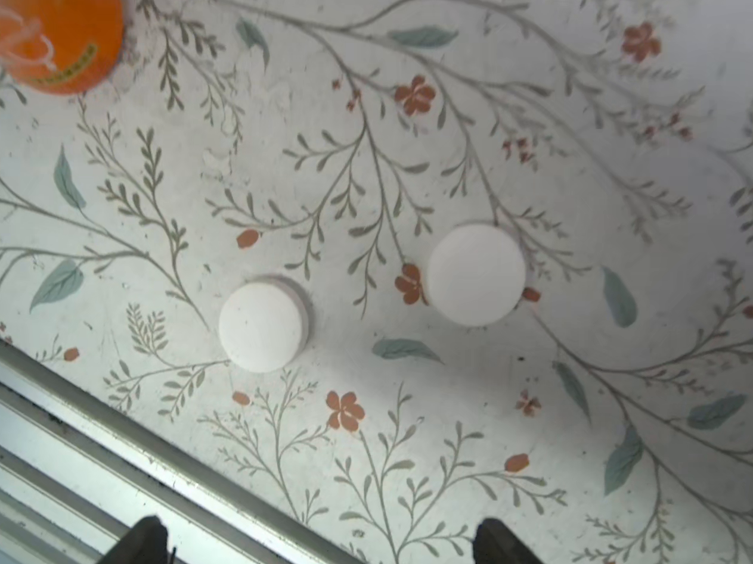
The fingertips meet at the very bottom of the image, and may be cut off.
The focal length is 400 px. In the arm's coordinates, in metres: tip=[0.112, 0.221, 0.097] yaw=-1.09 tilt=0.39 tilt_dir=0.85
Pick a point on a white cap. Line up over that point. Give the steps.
White cap: at (263, 320)
Going straight down, the gripper lands at: (352, 414)
Error right in the image ≈ -0.039 m
Error up in the image ≈ 0.042 m
Image right, in the arm's axes = (cos(yaw), sin(yaw)) = (cos(-1.09), sin(-1.09)) = (0.462, -0.887)
Image up, in the arm's axes = (-sin(yaw), cos(yaw)) = (0.887, 0.462)
Move = error right · image right + error up · image up = -0.039 · (0.462, -0.887) + 0.042 · (0.887, 0.462) = (0.019, 0.054) m
Target = tip + move = (0.112, 0.221) + (0.019, 0.054) = (0.131, 0.275) m
Distance to move = √(0.019² + 0.054²) = 0.057 m
Lined up before the move (within 0.02 m)? 0.057 ≥ 0.02, so no
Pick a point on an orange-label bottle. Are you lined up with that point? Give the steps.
Orange-label bottle: at (41, 17)
Going straight down, the gripper lands at: (352, 414)
Error right in the image ≈ -0.114 m
Error up in the image ≈ 0.147 m
Image right, in the arm's axes = (cos(yaw), sin(yaw)) = (cos(-1.09), sin(-1.09)) = (0.462, -0.887)
Image up, in the arm's axes = (-sin(yaw), cos(yaw)) = (0.887, 0.462)
Move = error right · image right + error up · image up = -0.114 · (0.462, -0.887) + 0.147 · (0.887, 0.462) = (0.078, 0.169) m
Target = tip + move = (0.112, 0.221) + (0.078, 0.169) = (0.190, 0.390) m
Distance to move = √(0.078² + 0.169²) = 0.186 m
Lined up (within 0.02 m)? 0.186 ≥ 0.02, so no
